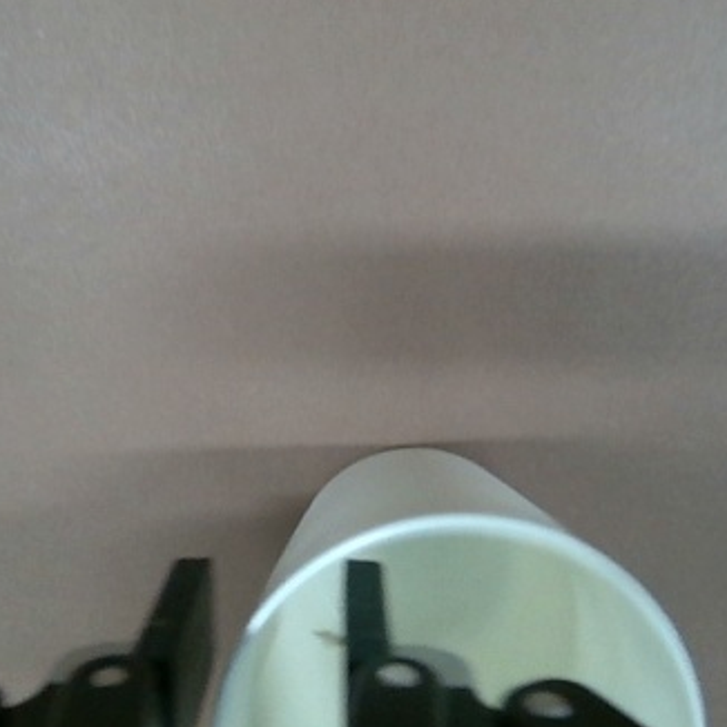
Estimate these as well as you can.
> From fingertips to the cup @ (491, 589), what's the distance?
71 millimeters
